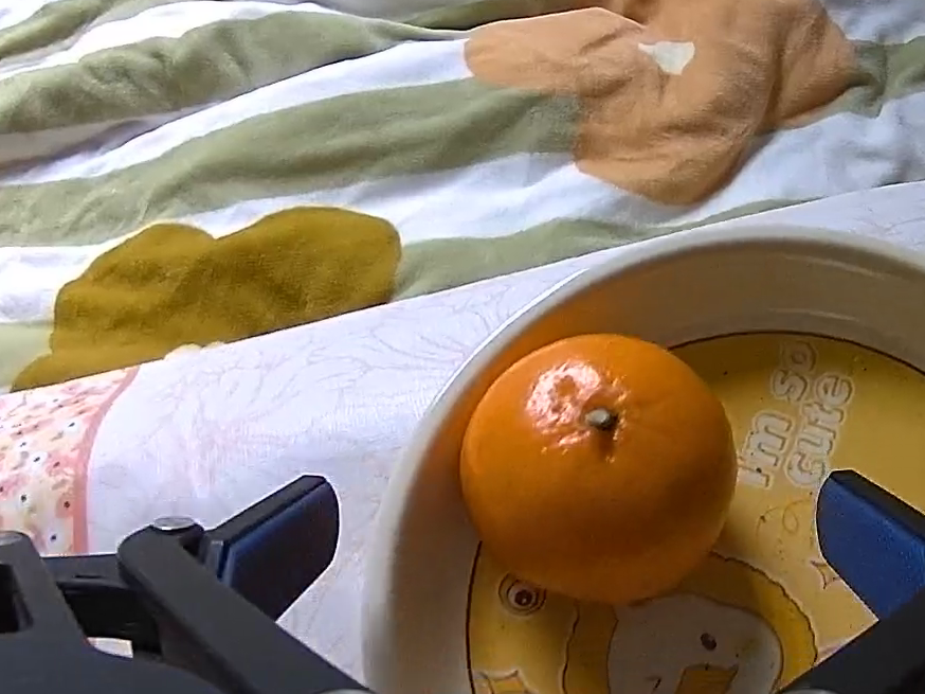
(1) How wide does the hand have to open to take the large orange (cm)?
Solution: 6.0cm
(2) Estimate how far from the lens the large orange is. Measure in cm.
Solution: 15.6cm
